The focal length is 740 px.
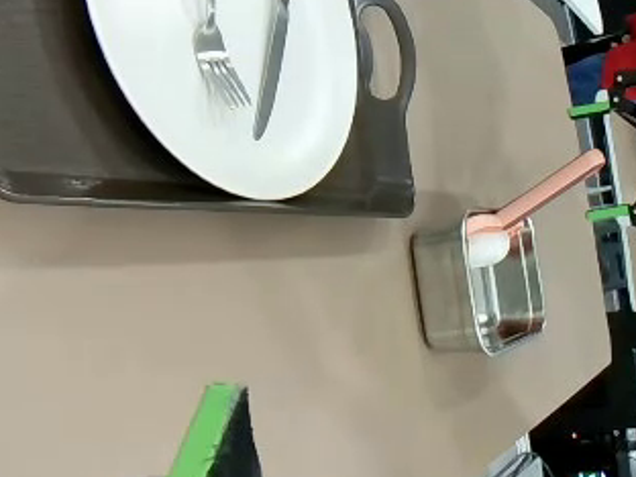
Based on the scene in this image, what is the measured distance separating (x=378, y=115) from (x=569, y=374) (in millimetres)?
537

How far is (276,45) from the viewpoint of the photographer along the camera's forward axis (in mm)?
474

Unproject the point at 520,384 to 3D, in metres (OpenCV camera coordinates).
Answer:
(0.221, 0.165, 0.791)

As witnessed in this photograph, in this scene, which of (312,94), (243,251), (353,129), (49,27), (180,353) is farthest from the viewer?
(353,129)

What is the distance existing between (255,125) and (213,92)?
1.57 inches

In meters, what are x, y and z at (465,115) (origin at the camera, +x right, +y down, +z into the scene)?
(0.157, -0.133, 0.776)

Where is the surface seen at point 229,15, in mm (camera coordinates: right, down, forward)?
(-58, -136, 443)

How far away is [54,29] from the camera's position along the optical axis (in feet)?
1.138

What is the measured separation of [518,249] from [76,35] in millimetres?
505

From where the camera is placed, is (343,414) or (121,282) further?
(343,414)

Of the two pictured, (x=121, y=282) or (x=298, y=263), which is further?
(x=298, y=263)

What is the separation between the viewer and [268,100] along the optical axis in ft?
1.520

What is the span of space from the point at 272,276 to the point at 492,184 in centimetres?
41.2

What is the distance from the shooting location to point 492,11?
0.913 meters

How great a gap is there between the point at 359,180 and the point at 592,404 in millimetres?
1738

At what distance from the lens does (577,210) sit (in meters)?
1.102

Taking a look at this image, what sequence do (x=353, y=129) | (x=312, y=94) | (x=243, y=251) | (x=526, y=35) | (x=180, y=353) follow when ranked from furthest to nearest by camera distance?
(x=526, y=35) → (x=353, y=129) → (x=312, y=94) → (x=243, y=251) → (x=180, y=353)

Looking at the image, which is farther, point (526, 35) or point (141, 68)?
point (526, 35)

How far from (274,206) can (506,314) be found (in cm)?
37.3

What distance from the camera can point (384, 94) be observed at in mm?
634

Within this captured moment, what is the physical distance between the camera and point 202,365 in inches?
16.13

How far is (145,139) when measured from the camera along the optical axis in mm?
394

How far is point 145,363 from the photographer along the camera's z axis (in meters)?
0.377
